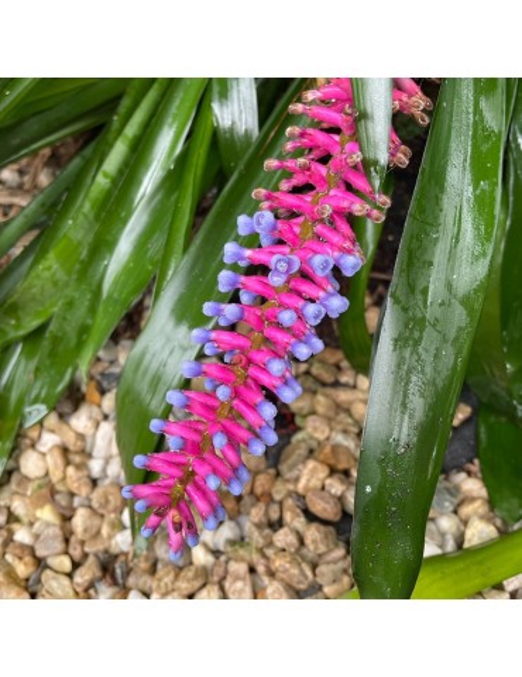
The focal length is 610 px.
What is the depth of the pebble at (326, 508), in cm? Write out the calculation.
Edge pixels: (305, 494), (341, 517)
Physical size ≈ 2.3 cm
Size in pixels = √((341 - 305)² + (517 - 494)²) = 43 px
Depth = focal length × physical size / size in pixels = 610 × 2.3 / 43 = 32.6 cm
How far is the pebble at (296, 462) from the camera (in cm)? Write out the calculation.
Edge pixels: (304, 442), (283, 477)
Physical size ≈ 2.3 cm
Size in pixels = √((304 - 283)² + (477 - 442)²) = 41 px
Depth = focal length × physical size / size in pixels = 610 × 2.3 / 41 = 34.2 cm
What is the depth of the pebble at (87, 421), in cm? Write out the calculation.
Edge pixels: (93, 404), (77, 433)
Physical size ≈ 1.9 cm
Size in pixels = √((93 - 77)² + (433 - 404)²) = 33 px
Depth = focal length × physical size / size in pixels = 610 × 1.9 / 33 = 35.1 cm
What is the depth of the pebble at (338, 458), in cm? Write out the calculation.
Edge pixels: (319, 446), (352, 467)
Physical size ≈ 2.2 cm
Size in pixels = √((352 - 319)² + (467 - 446)²) = 39 px
Depth = focal length × physical size / size in pixels = 610 × 2.2 / 39 = 34.4 cm
